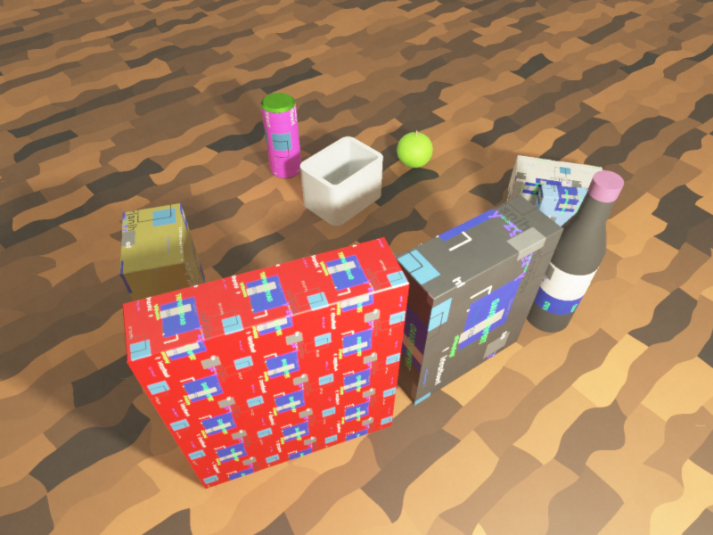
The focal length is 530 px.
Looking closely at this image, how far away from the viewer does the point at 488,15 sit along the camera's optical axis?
4.291 ft

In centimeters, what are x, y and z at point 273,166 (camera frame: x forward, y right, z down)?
(88.3, -13.8, -16.8)

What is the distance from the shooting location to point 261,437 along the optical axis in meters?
0.521

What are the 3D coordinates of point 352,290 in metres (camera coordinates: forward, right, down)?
(0.411, -0.003, 0.018)

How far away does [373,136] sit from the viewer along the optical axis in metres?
0.978

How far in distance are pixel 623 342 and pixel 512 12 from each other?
3.179 ft

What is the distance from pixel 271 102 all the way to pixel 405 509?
59.2 cm

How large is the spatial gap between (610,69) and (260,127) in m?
0.756

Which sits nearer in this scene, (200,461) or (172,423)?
(172,423)

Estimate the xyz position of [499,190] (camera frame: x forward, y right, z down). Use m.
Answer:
(0.881, 0.237, -0.128)

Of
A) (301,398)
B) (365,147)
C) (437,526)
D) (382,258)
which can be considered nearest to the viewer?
(382,258)

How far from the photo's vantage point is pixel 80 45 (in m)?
1.202

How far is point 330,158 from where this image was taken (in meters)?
0.841

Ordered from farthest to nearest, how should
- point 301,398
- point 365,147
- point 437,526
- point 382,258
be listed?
1. point 365,147
2. point 437,526
3. point 301,398
4. point 382,258

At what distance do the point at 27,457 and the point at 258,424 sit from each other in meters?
0.290

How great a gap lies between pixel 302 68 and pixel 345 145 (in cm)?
38.1

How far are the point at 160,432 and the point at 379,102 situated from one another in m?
0.732

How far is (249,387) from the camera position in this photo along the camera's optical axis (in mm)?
447

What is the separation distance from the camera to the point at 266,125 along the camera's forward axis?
0.824 m

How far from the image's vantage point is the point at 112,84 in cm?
109.5

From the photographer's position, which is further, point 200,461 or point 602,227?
point 602,227

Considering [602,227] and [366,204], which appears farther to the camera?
[366,204]

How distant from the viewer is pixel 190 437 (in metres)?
0.474
